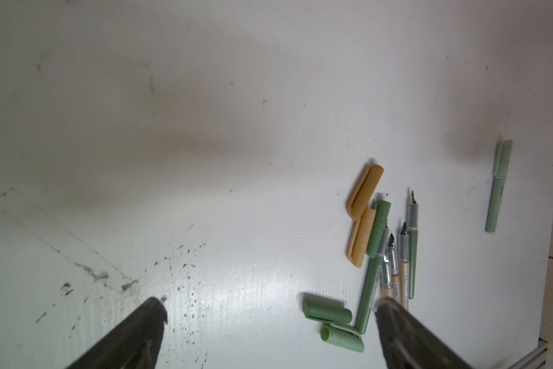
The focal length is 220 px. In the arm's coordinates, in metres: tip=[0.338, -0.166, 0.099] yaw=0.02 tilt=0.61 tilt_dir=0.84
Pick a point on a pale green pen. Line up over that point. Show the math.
Pale green pen: pixel (504, 146)
Where the gripper would land: (221, 252)
Gap right in the picture ≈ 0.431 m
Gap up in the picture ≈ 0.096 m
Picture right, in the arm's axes = (cos(yaw), sin(yaw)) = (cos(0.02), sin(0.02)) = (1.000, 0.020)
Picture up, in the arm's axes = (-sin(yaw), cos(yaw)) = (-0.020, 1.000)
Move = gap right × picture right + gap up × picture up = 0.431 × (1.000, 0.020) + 0.096 × (-0.020, 1.000) = (0.429, 0.105) m
Target = tip + move = (0.338, -0.166) + (0.429, 0.105) = (0.767, -0.061) m
Length of the move = √(0.429² + 0.105²) = 0.442 m
Already lined up (within 0.02 m)? 0.442 ≥ 0.02, so no
